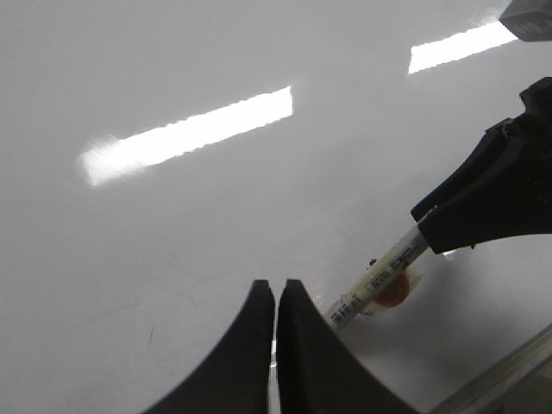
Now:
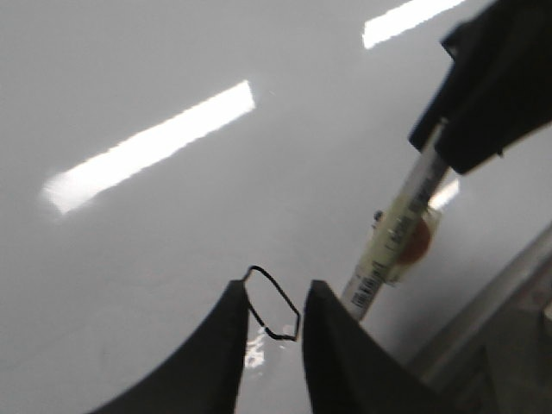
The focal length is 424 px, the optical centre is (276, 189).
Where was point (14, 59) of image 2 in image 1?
[106, 44]
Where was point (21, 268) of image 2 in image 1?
[85, 240]
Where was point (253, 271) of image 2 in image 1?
hidden
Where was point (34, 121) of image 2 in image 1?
[116, 105]
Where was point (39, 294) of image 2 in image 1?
[97, 267]
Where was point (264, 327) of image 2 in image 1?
hidden
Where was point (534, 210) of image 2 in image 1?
out of view
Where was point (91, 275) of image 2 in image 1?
[146, 258]
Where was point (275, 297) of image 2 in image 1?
hidden
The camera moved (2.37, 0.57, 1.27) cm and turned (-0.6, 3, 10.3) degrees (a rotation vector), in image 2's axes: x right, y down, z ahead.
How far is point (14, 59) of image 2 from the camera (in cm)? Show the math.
Same point in image 1: (106, 44)
Lens distortion: small
Corrected for the turn = (106, 44) rotated by (0.6, -3, -10.3) degrees = (55, 71)
Disparity in x = 55 - 14 = 41 px
Pixels from centre = 55 - 276 = -221 px
Depth = (focal length * move right - pixels from centre * move ahead) / disparity = (424 * 2.37 - (-221) * 1.27) / 41 = (1004.88 - (-280.67)) / 41 = 1285.55 / 41 = 31.4 cm
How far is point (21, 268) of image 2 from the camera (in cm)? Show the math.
Same point in image 1: (85, 240)
Lens distortion: small
Corrected for the turn = (85, 240) rotated by (0.6, -3, -10.3) degrees = (70, 273)
Disparity in x = 70 - 21 = 49 px
Pixels from centre = 70 - 276 = -206 px
Depth = (focal length * move right - pixels from centre * move ahead) / disparity = (424 * 2.37 - (-206) * 1.27) / 49 = (1004.88 - (-261.62)) / 49 = 1266.5 / 49 = 25.8 cm
